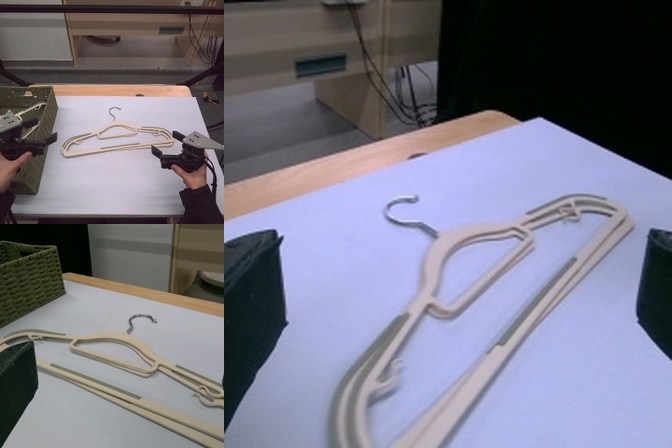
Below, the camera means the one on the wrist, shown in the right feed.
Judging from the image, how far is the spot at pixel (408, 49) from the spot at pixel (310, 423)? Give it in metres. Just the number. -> 1.697
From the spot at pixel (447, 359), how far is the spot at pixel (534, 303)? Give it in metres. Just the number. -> 0.100
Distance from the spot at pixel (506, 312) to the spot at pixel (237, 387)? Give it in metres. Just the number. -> 0.309
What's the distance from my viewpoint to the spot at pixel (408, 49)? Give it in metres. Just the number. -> 1.713
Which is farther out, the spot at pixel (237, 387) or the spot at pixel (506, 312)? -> spot at pixel (506, 312)
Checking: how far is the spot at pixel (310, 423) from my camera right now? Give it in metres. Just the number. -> 0.262
